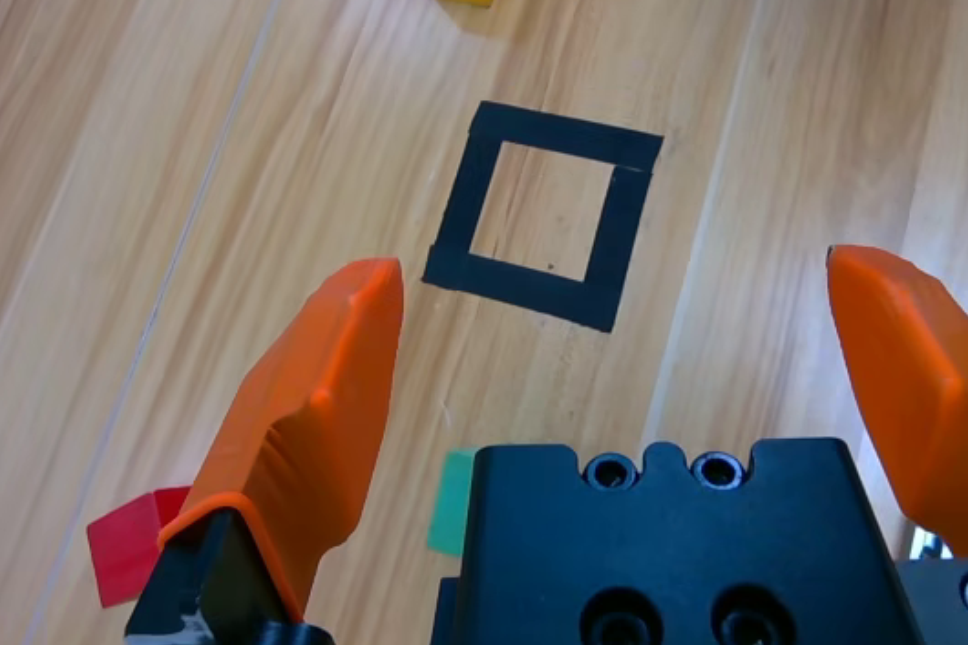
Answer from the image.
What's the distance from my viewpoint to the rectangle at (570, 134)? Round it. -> approximately 37 centimeters
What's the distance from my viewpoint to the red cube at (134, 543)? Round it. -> approximately 33 centimeters
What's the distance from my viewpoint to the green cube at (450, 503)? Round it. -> approximately 30 centimeters
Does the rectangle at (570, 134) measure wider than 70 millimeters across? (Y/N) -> Y
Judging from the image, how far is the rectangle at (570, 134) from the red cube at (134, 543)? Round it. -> approximately 29 centimeters
